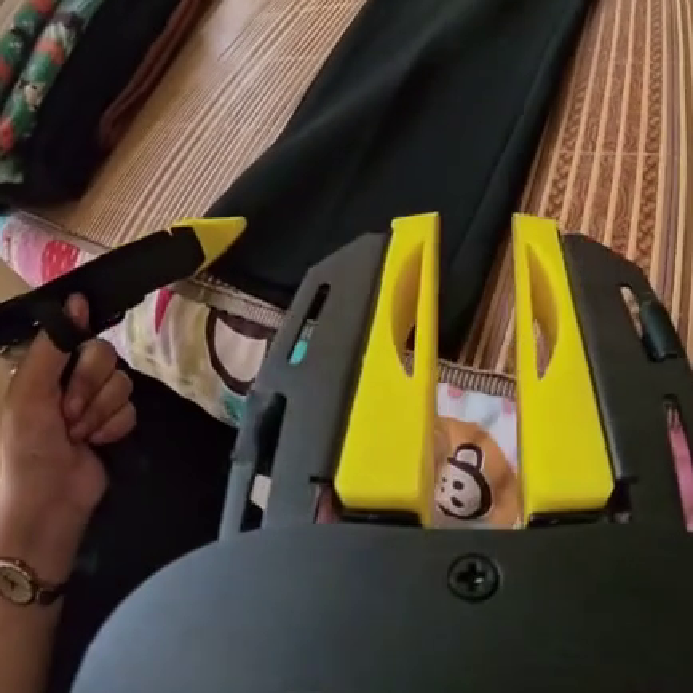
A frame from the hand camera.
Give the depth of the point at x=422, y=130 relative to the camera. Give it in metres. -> 0.283 m.
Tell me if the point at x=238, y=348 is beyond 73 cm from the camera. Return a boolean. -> False
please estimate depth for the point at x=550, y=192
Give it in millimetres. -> 235 mm.
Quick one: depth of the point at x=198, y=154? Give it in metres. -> 0.403 m.
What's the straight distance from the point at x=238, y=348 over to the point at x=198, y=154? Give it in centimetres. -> 21.9 cm.
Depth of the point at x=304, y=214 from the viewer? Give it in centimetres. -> 30.6 cm.
